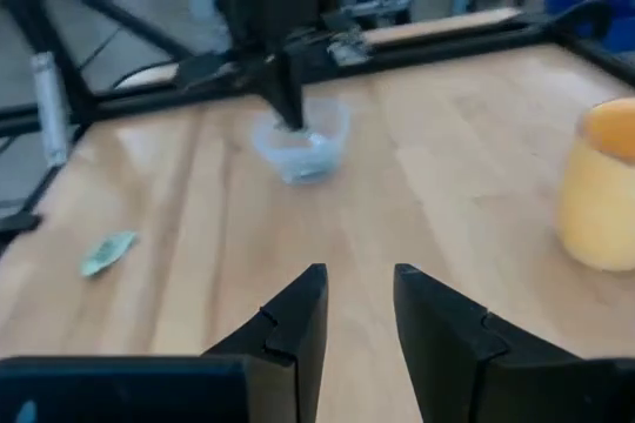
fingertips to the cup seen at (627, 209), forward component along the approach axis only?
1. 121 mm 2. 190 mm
1
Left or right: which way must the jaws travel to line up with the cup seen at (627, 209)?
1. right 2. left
1
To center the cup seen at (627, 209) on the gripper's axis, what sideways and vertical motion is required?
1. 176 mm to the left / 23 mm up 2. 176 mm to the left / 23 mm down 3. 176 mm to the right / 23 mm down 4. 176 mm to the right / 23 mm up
3
